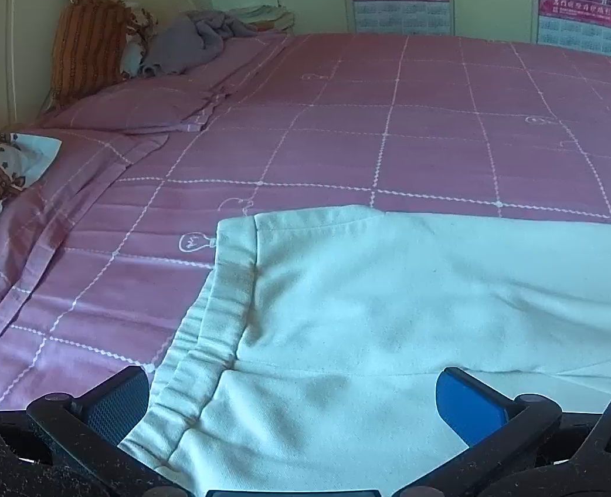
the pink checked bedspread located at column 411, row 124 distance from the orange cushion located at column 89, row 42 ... 30 inches
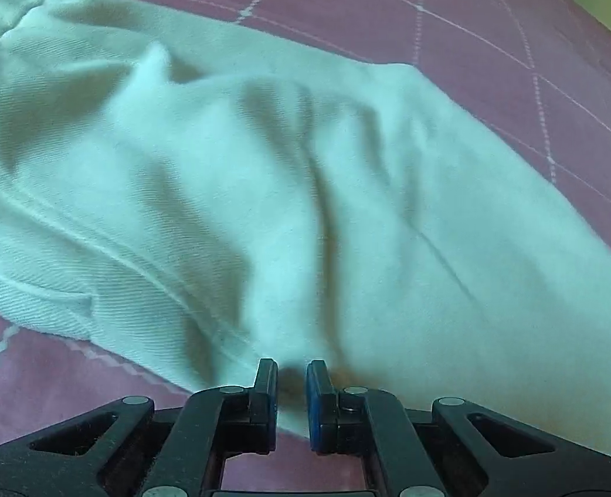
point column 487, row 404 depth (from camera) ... 8 inches
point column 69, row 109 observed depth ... 7 inches
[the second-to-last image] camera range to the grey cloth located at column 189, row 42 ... 42 inches
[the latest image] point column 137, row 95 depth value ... 8 inches
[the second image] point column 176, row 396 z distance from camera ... 6 inches
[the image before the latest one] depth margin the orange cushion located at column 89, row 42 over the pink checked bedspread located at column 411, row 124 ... 8 inches
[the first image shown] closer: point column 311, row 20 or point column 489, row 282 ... Point column 489, row 282
